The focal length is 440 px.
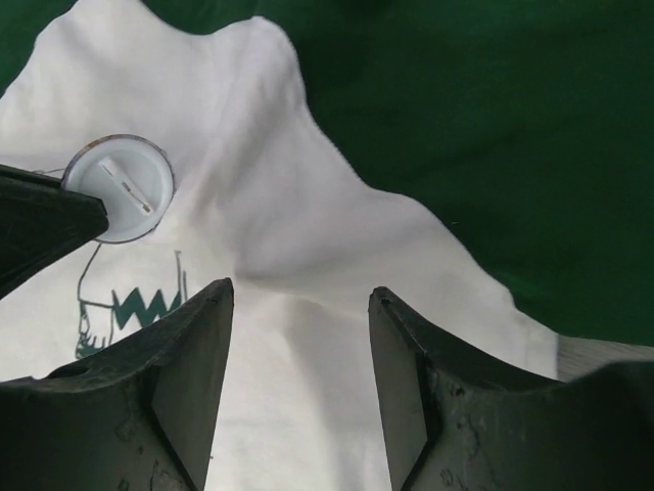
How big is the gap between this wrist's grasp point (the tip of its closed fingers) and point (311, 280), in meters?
0.066

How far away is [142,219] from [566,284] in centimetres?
16.5

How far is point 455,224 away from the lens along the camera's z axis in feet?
0.628

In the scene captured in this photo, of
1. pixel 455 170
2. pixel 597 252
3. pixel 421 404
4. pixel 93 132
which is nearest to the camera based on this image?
pixel 421 404

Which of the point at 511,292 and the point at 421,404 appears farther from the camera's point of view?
the point at 511,292

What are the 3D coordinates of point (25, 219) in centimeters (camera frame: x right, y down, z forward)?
(-9.5, -0.8, 13.3)

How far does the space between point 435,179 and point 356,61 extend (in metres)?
0.066

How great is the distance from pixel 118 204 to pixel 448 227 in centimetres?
13.3

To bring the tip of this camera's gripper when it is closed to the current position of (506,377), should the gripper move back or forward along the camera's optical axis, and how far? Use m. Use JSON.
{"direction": "back", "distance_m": 0.074}

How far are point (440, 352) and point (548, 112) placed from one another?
0.138 metres

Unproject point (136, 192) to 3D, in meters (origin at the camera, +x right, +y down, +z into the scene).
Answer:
(-0.071, -0.020, 0.161)

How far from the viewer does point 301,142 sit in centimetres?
21.4

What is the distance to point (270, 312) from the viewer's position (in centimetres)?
22.2

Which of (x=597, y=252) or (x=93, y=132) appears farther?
(x=93, y=132)

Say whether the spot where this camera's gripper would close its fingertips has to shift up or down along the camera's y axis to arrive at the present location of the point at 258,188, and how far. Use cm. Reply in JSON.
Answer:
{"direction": "up", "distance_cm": 4.5}

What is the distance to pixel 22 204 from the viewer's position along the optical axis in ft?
0.432

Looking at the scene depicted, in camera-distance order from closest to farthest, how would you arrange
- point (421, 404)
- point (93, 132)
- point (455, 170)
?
point (421, 404), point (455, 170), point (93, 132)

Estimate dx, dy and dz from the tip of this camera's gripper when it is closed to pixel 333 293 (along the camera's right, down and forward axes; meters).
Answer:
(0.013, 0.006, 0.066)

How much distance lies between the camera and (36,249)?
0.139 m

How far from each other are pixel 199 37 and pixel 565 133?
0.194 meters

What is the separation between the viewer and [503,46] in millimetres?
190

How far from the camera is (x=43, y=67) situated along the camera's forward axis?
0.285 meters

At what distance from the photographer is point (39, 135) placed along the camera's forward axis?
0.283 metres

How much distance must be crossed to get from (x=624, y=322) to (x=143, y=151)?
0.617 ft

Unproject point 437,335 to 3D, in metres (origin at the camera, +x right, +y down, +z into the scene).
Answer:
(0.025, 0.020, 0.101)

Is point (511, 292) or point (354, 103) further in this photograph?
point (354, 103)

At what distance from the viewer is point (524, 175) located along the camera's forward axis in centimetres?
18.4
